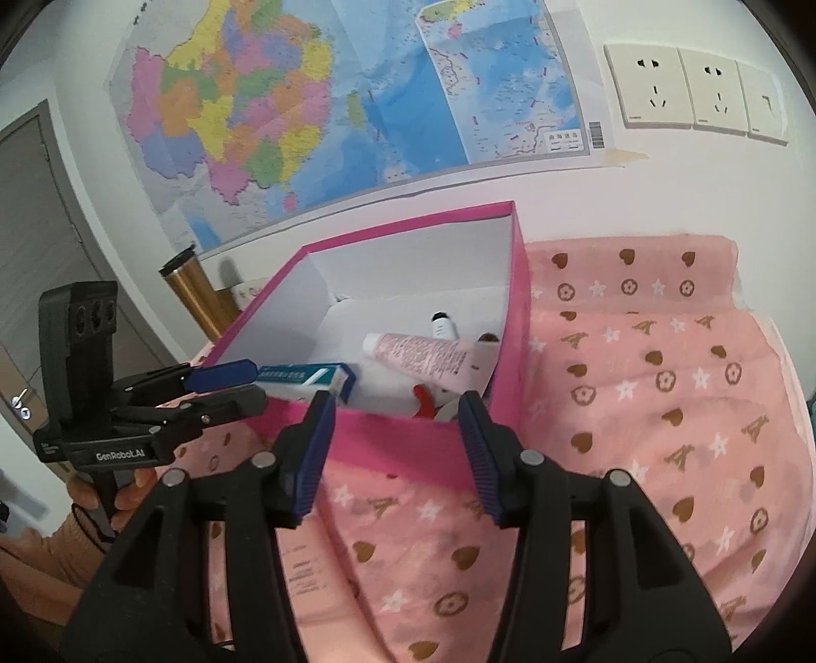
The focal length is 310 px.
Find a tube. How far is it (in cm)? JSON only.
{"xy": [460, 366], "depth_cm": 24.2}
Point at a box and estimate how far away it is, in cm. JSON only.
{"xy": [460, 263], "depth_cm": 35.0}
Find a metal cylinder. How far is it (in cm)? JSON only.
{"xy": [185, 275], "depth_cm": 46.8}
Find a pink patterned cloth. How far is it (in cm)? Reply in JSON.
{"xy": [650, 376], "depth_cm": 19.2}
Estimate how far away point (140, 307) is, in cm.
110.2
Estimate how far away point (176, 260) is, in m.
0.457
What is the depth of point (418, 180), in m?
0.335
